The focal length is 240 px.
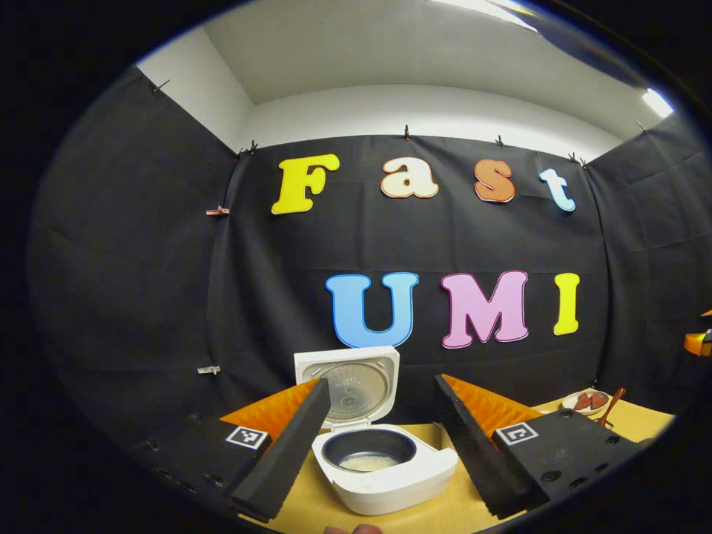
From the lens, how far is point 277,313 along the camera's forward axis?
34.08 inches

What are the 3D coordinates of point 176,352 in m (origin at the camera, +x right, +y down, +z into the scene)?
(-0.653, 0.341, 0.620)

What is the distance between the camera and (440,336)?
0.776 metres

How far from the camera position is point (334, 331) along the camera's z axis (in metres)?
0.851

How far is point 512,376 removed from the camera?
0.684 meters

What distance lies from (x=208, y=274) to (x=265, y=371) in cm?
51.6

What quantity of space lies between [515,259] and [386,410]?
0.763m

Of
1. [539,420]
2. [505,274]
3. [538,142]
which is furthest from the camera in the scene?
[538,142]

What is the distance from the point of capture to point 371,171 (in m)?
0.937

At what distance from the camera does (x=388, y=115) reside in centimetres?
100.9

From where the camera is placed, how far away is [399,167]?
930 millimetres

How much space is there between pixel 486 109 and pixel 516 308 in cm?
130.1

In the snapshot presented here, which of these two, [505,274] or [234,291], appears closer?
[505,274]

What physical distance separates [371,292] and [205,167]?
96.1 centimetres

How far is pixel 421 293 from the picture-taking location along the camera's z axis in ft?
2.693

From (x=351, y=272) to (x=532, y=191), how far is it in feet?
3.003

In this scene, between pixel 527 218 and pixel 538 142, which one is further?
pixel 538 142

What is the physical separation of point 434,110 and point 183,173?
1.280 m

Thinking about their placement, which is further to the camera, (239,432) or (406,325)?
(406,325)

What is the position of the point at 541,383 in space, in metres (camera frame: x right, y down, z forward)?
(0.770, 0.555, 0.649)

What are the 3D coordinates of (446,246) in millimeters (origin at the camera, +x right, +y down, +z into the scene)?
(340, -88, 839)

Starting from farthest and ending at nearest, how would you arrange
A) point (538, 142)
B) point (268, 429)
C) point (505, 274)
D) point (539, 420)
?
point (538, 142) > point (505, 274) > point (268, 429) > point (539, 420)

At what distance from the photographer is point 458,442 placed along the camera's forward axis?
7.4 centimetres
